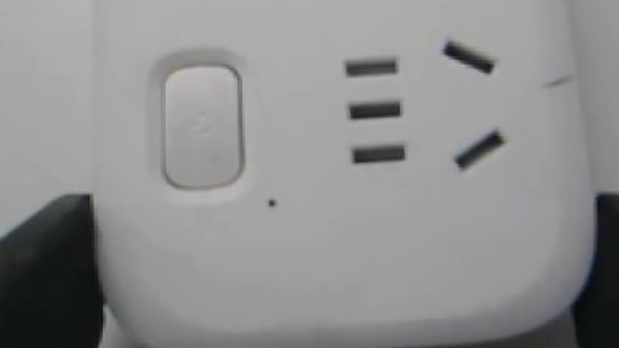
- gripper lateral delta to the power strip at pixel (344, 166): Left: 1 millimetre.
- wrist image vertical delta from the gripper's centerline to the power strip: Up: 21 millimetres.
